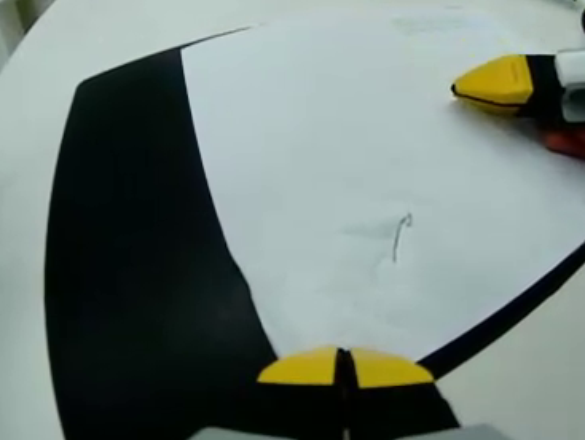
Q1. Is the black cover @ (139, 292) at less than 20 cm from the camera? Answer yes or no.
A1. Yes.

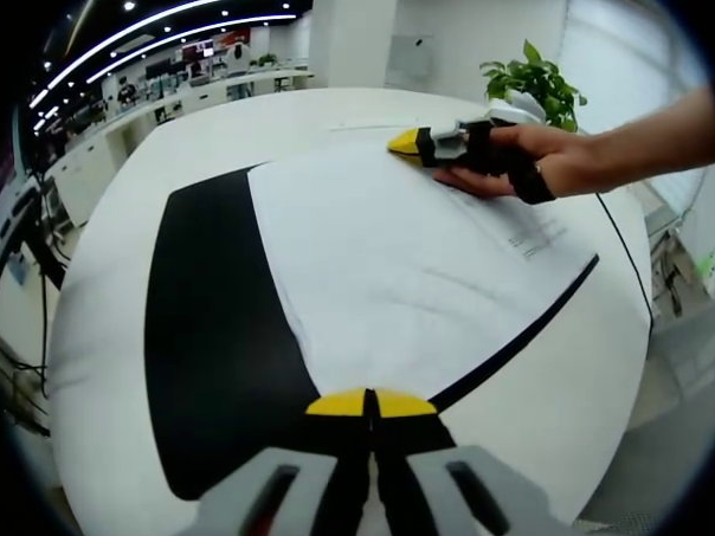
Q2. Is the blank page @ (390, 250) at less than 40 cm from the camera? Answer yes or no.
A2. Yes.

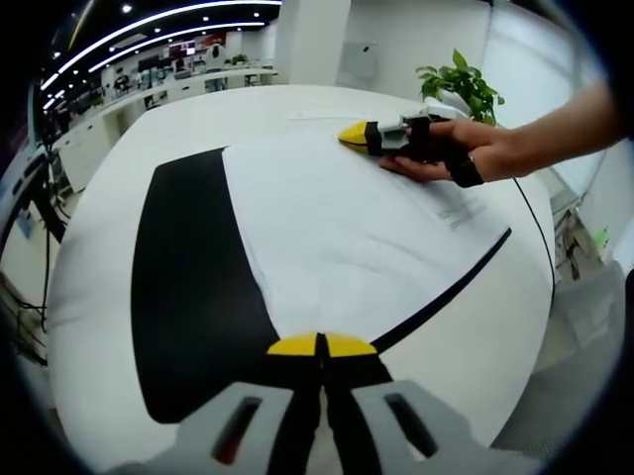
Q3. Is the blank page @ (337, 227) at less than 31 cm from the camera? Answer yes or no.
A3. Yes.

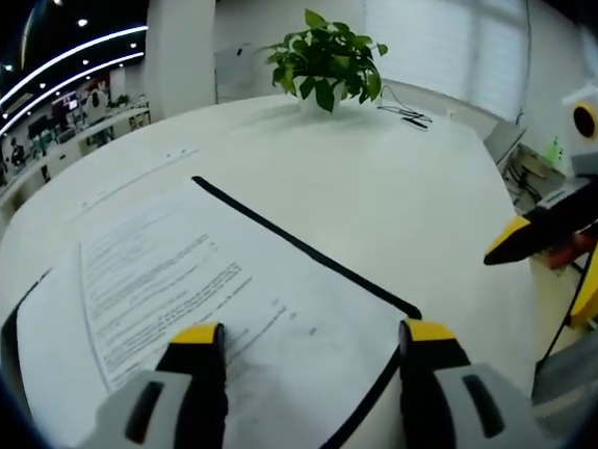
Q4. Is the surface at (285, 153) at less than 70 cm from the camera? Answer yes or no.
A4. Yes.

